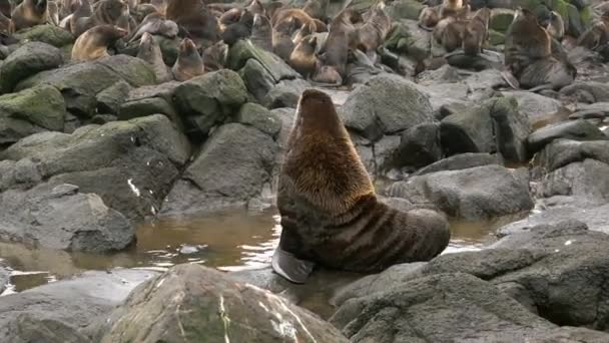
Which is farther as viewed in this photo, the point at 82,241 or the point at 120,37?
the point at 120,37

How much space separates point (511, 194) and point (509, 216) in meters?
0.31

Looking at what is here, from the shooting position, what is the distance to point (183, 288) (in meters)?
4.00

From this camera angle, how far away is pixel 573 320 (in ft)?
17.3

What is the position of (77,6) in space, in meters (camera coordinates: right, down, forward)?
(-4.91, -3.57, 21.25)

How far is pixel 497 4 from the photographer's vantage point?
28.0m

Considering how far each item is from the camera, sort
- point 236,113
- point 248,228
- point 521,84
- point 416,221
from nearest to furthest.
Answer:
point 416,221 → point 248,228 → point 236,113 → point 521,84

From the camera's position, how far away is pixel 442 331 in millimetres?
4699

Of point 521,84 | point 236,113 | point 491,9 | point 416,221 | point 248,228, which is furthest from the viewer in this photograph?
point 491,9

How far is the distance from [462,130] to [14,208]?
20.2ft

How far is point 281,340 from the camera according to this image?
13.3ft

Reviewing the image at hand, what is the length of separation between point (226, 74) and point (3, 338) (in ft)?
26.2

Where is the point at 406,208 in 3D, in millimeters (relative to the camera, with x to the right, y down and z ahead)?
(886, 319, 8555)

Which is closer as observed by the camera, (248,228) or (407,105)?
(248,228)

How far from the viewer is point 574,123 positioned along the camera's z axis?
13.4 m

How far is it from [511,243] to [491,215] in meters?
3.16

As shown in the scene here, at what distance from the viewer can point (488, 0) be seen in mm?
28109

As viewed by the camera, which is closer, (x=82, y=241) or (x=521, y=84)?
(x=82, y=241)

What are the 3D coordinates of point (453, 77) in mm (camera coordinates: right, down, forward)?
(3151, -1984, 20797)

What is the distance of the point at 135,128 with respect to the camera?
11.1m

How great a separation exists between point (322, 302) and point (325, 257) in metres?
0.80

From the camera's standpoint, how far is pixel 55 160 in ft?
34.5

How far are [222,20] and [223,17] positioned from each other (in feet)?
0.64
